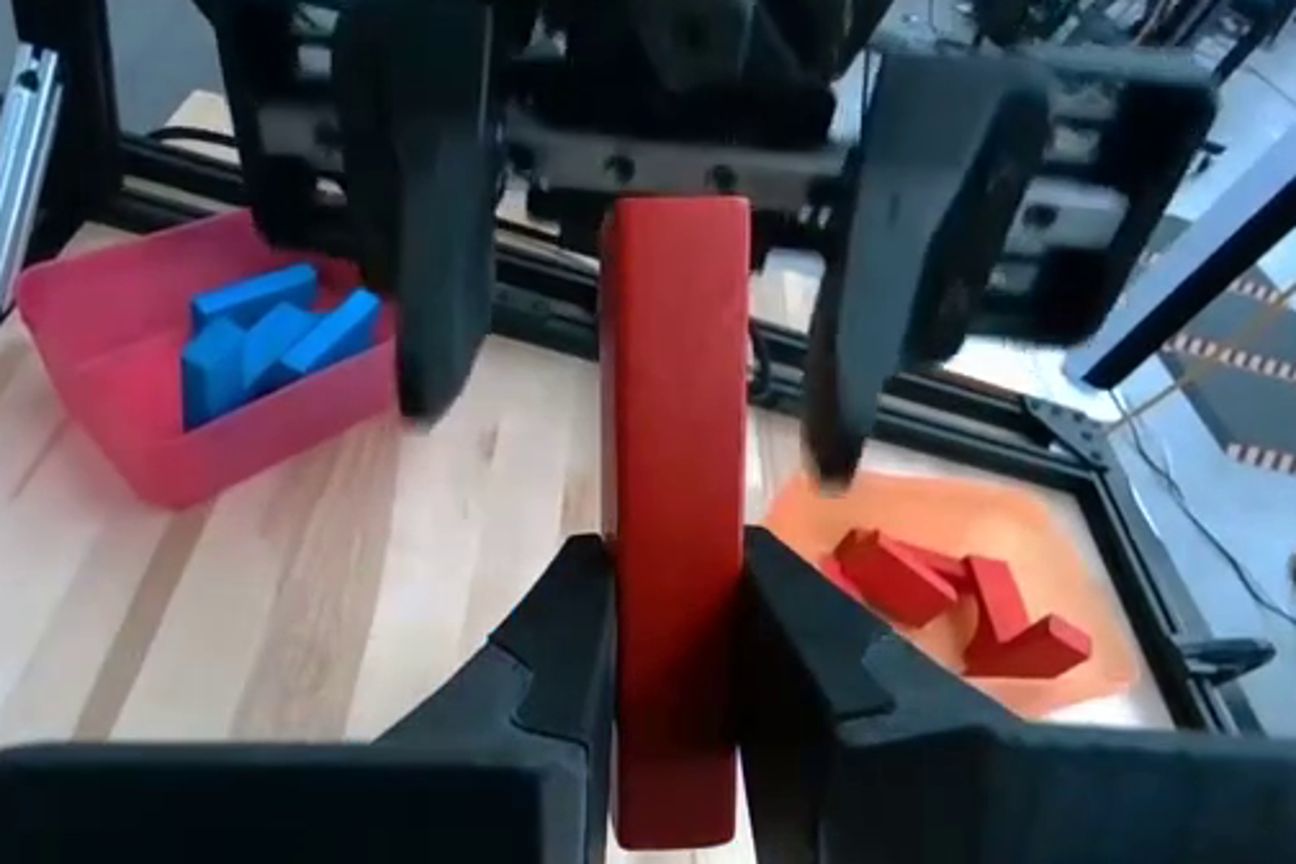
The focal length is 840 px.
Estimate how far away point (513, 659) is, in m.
0.071
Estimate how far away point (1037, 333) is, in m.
0.174
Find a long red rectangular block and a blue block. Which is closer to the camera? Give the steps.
Long red rectangular block: at (675, 237), depth ~ 8.7 cm
Blue block: at (286, 286), depth ~ 48.8 cm
Depths: 8.7 < 48.8
Answer: long red rectangular block
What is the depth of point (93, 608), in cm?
36.3
